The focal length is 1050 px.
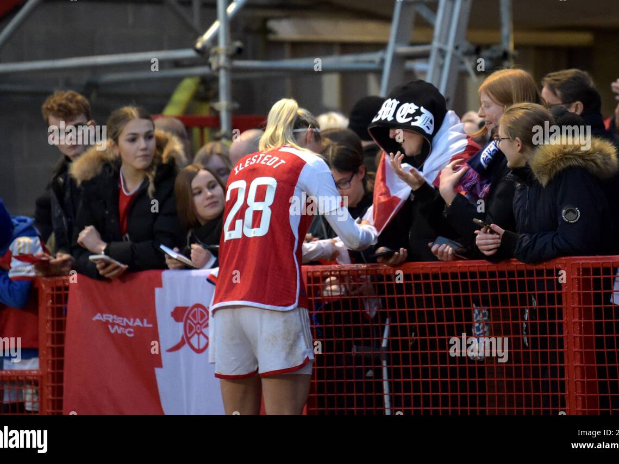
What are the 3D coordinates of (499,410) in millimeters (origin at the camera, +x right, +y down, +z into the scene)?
(878, 826, 4852)

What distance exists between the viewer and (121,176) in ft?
20.1

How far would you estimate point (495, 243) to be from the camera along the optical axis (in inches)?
184

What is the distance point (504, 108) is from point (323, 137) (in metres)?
1.31

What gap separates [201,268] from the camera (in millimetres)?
5728

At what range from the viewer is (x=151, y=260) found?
5.82m

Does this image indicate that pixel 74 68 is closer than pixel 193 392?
No

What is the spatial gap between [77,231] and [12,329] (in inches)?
27.6

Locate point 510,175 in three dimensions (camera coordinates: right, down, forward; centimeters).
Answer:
(90, -25, 473)

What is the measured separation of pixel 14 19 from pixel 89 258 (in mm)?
5431

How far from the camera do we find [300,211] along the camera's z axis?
4.79 m

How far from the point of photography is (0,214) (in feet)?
19.7

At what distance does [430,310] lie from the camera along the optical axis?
196 inches

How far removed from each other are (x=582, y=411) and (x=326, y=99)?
27.8 feet

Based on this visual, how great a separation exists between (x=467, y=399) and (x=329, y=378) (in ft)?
2.50

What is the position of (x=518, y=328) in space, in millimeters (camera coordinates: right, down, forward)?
(949, 439, 4766)

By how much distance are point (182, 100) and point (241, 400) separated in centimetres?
728

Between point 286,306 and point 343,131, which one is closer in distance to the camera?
point 286,306

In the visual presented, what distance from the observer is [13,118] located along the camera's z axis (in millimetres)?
11332

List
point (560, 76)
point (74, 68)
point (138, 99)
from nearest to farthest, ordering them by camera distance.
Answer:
point (560, 76) → point (74, 68) → point (138, 99)

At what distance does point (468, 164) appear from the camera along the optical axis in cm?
502

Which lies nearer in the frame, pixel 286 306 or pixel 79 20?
pixel 286 306

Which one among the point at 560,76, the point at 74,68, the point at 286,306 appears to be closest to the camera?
the point at 286,306
